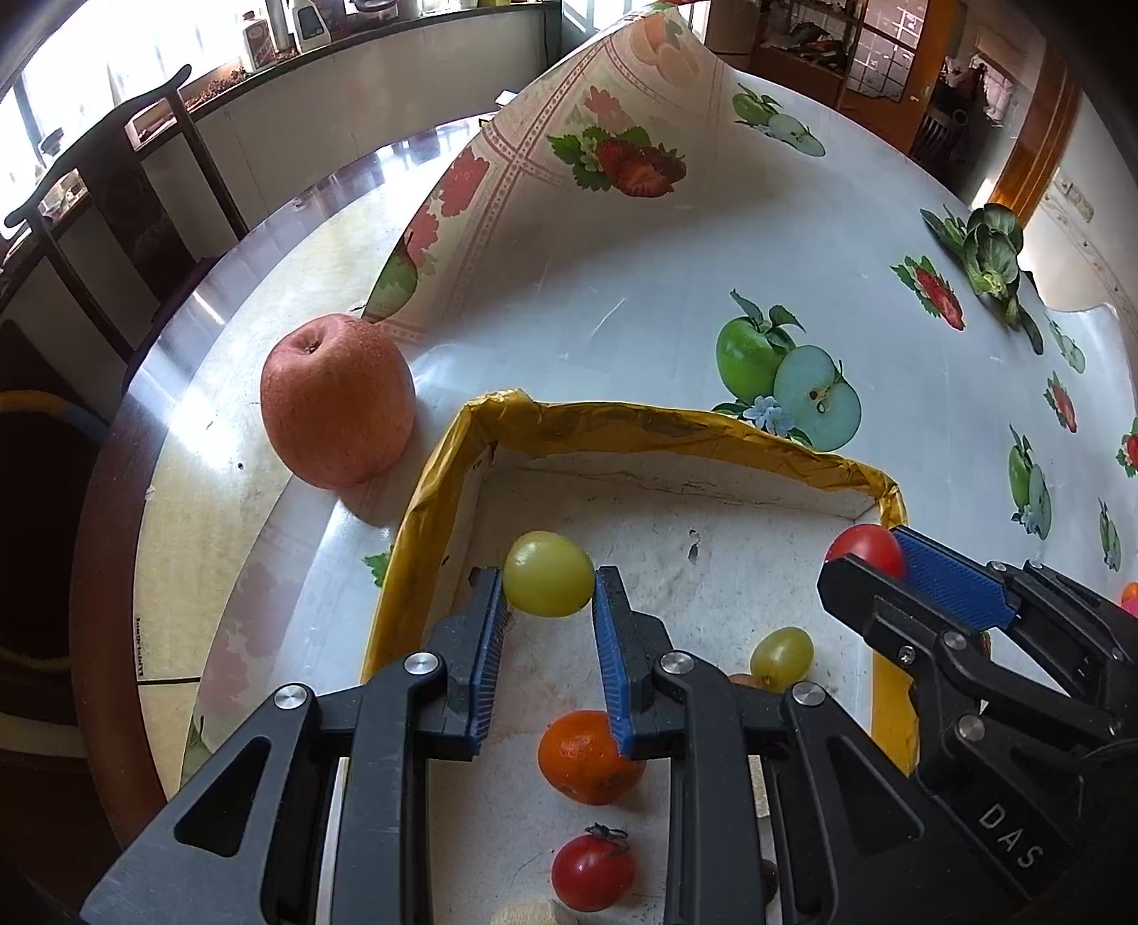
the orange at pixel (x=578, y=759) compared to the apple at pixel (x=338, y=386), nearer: the orange
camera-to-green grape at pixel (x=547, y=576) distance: 4 in
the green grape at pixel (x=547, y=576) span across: 1 in
